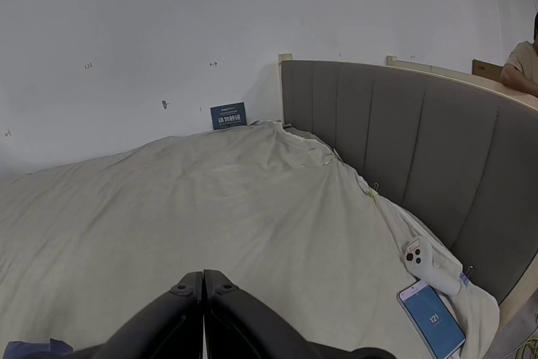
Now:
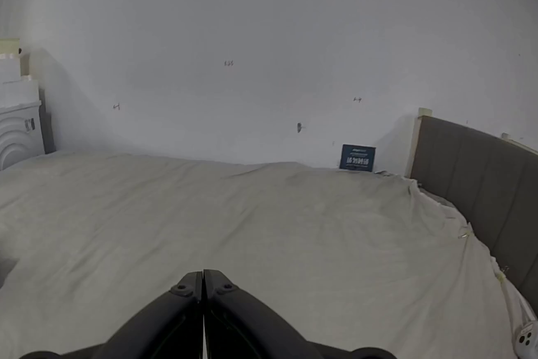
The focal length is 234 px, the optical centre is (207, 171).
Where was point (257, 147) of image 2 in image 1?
[132, 132]
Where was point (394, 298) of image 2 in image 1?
[232, 238]
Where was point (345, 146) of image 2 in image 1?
[212, 109]
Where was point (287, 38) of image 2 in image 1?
[135, 27]
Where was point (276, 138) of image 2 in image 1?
[147, 119]
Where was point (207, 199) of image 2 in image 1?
[85, 193]
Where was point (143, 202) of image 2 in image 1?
[36, 213]
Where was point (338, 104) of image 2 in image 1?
[195, 73]
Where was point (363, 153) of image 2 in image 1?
[232, 110]
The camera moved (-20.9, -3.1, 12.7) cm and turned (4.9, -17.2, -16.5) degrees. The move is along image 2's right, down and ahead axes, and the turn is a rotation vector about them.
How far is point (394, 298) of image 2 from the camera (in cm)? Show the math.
Same point in image 1: (232, 238)
Lens distortion: too large to triangulate
Depth by eye ≈ 29.8 cm
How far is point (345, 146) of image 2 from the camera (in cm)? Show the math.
Same point in image 1: (212, 109)
Lens distortion: too large to triangulate
Depth by eye ≈ 98.2 cm
